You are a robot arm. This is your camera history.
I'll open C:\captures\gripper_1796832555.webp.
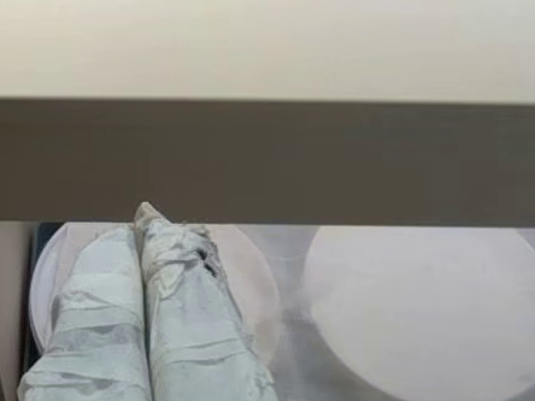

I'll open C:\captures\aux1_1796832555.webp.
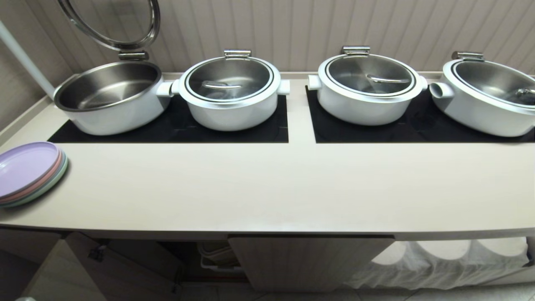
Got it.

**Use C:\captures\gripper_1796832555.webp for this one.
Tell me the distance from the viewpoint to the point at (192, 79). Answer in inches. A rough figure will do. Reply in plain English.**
The camera is separated from the point at (192, 79) by 13 inches.

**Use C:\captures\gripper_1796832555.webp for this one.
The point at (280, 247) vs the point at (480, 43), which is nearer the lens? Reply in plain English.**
Comparing how far the point at (280, 247) and the point at (480, 43) are from the camera, the nearer is the point at (480, 43).

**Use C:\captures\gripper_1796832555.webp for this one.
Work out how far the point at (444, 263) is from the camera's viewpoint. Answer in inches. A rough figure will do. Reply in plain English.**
From the look of it, the point at (444, 263) is 33 inches from the camera.

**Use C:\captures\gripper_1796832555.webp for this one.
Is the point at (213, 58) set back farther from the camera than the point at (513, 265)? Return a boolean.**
False

